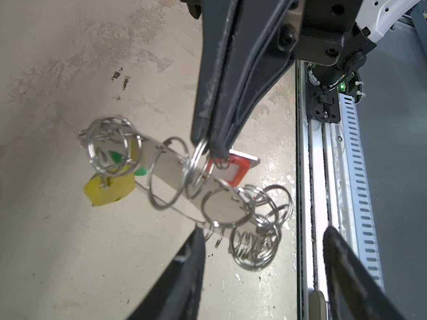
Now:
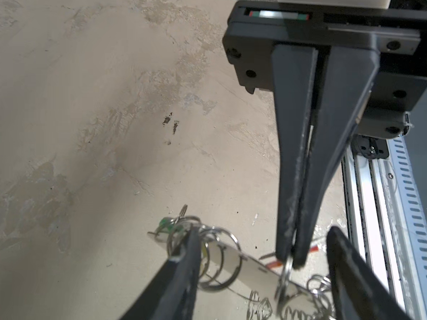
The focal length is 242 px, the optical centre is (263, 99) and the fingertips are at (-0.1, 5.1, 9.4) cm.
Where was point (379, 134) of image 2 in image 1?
[319, 59]
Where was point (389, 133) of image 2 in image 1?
[328, 58]
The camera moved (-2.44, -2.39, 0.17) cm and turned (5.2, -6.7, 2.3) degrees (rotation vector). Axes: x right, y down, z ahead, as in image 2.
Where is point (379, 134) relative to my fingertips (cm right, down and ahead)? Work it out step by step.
Match in image 1: (319, 59)
Lens distortion: small, but non-square pixels can throw off triangulation
Estimated depth ≈ 14.5 cm
Right of the camera = (x − centre x) × depth / focal length = (379 − 263) × 14.5 / 242 = 7.0 cm
Down from the camera = (y − centre y) × depth / focal length = (134 − 99) × 14.5 / 242 = 2.1 cm
Offset = (right, down, depth) − fingertips = (7.0, 2.1, 14.5) − (-0.1, 5.1, 9.4) = (7.1, -3.0, 5.1) cm
Between the fingers? no
